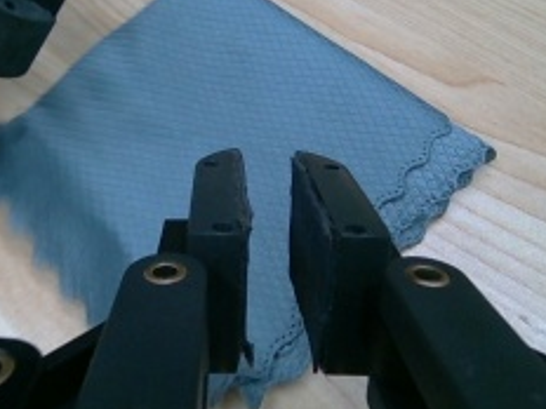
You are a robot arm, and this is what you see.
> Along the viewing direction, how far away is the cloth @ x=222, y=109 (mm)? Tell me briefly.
The cloth @ x=222, y=109 has a depth from the camera of 180 mm.
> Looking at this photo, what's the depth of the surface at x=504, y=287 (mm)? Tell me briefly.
The surface at x=504, y=287 appears at a camera distance of 153 mm.
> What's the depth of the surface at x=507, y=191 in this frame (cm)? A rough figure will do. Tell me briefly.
The range from the camera to the surface at x=507, y=191 is 17 cm.
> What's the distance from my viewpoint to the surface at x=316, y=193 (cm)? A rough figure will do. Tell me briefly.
The surface at x=316, y=193 sits 9 cm from the camera.
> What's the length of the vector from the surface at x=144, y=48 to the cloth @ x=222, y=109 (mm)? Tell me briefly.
The distance of the surface at x=144, y=48 from the cloth @ x=222, y=109 is about 43 mm.
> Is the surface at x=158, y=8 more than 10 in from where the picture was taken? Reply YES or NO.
NO
